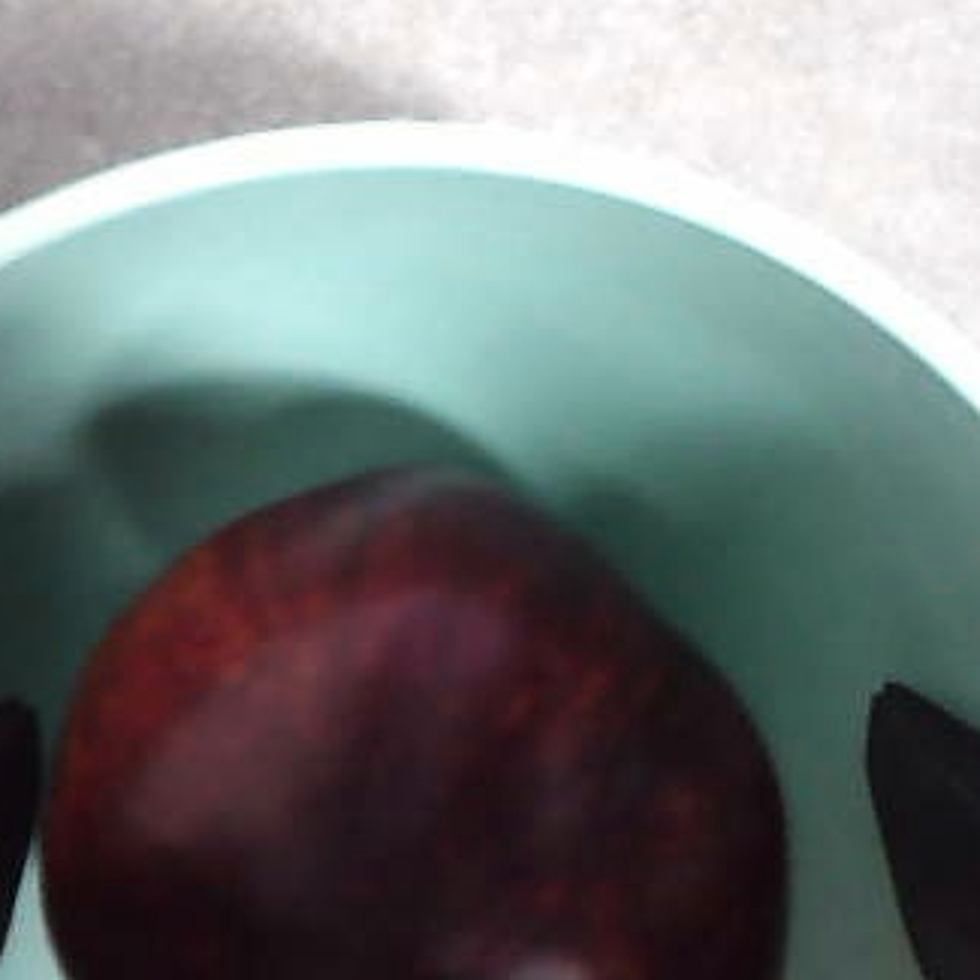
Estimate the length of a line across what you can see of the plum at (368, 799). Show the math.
Physical size ≈ 5.7 cm
Endpoints: (49, 799), (779, 799)
Size in the image = 779 − 49 = 730 px
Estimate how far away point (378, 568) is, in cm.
10.5
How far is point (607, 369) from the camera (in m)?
0.132
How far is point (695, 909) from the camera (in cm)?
9.9
